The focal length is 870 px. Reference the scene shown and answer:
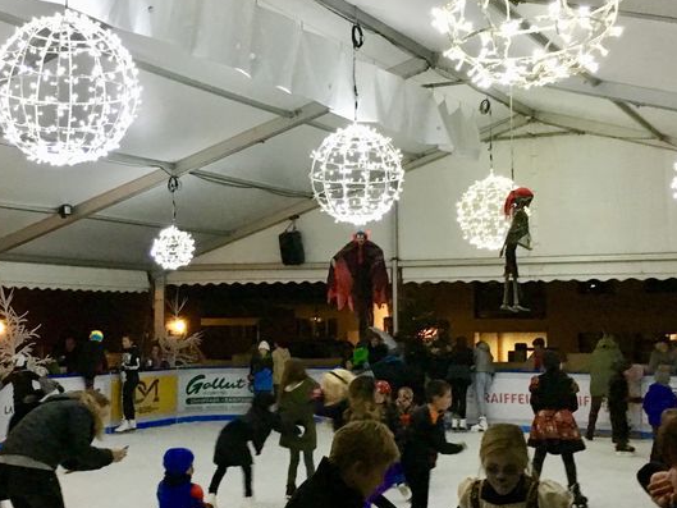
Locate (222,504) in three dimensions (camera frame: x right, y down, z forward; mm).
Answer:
(-877, 1875, 6458)

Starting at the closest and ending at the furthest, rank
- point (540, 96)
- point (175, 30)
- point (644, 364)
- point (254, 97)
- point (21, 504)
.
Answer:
point (21, 504)
point (175, 30)
point (254, 97)
point (540, 96)
point (644, 364)

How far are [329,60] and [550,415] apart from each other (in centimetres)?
296

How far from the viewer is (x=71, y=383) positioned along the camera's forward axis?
35.4 ft

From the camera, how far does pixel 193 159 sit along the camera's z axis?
1049 centimetres

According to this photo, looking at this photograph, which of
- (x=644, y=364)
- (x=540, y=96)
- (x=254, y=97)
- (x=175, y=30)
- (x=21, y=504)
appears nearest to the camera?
(x=21, y=504)

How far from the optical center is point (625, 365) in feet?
33.4

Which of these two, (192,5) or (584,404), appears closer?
(192,5)

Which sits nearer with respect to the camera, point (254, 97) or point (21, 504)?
point (21, 504)

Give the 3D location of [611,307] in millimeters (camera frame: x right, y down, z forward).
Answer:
(4926, 980, 16466)

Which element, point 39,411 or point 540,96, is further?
point 540,96

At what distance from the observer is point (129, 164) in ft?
32.8

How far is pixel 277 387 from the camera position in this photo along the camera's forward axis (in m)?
5.98

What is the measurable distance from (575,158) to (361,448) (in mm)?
11650

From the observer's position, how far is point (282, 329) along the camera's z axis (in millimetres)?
17652

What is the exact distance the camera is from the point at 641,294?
1626 centimetres

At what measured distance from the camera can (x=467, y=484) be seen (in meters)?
2.67

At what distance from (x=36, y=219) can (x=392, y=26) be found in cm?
585

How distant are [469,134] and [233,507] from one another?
4750mm

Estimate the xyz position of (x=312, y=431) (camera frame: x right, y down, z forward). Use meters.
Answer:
(-0.19, 1.28, 6.29)

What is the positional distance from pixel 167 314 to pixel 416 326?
5765mm

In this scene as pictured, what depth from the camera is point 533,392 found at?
642 cm

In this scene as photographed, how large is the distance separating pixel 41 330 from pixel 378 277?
908cm
